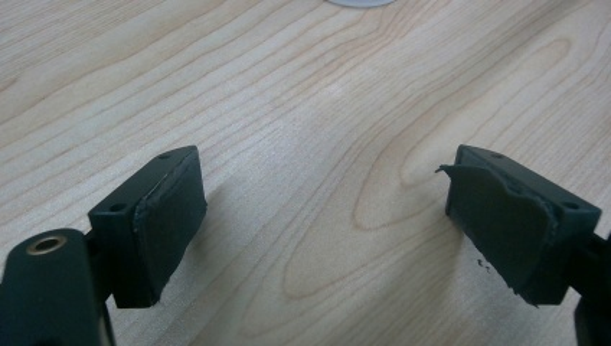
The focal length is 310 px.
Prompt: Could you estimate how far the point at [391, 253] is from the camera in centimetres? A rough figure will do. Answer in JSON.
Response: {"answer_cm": 10}

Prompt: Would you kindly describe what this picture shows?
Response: Two dark gripper fingers are open above a light wood-grain surface, with the edge of a pale, rounded object just visible at the top.

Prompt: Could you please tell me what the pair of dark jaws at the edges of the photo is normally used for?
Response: Grasping and holding objects

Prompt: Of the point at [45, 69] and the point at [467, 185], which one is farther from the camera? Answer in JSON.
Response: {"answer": "point at [45, 69]"}

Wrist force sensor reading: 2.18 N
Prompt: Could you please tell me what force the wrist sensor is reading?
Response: 2.18 N

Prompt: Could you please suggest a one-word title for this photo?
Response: Gripper

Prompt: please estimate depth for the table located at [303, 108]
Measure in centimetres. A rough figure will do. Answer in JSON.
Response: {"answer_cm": 12}

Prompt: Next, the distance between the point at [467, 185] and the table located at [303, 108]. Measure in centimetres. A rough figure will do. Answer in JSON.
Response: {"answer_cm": 6}

